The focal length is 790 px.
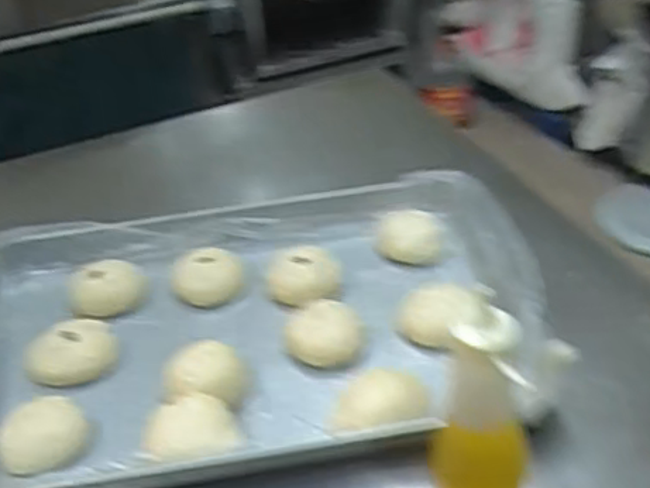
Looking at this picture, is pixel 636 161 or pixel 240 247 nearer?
pixel 240 247

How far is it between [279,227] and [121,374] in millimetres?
277

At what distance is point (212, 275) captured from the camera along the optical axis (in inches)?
37.80

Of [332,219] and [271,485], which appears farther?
[332,219]

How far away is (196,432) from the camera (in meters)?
0.738

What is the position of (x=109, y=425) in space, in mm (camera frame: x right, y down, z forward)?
(-232, 195, 852)

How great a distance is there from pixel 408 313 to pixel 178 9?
2.072 meters

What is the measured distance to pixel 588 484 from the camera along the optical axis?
69.0cm

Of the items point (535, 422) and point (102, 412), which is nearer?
point (535, 422)

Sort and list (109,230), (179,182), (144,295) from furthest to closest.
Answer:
(179,182), (109,230), (144,295)

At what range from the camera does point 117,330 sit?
0.927 meters

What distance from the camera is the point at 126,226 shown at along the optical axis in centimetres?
104.7

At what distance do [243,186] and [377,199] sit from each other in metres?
0.302

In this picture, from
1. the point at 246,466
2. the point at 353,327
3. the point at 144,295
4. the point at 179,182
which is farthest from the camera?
the point at 179,182

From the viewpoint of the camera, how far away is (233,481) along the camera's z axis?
0.729 m

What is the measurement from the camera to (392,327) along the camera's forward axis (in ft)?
2.848

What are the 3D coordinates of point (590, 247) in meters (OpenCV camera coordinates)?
(0.326, 0.004, 0.963)

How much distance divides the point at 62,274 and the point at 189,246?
0.546 ft

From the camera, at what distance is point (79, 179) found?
5.165ft

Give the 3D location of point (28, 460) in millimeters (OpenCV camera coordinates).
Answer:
(-286, 209, 767)

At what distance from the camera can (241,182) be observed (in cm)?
125.2

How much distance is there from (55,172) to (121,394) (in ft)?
2.920

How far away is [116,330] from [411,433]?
404mm
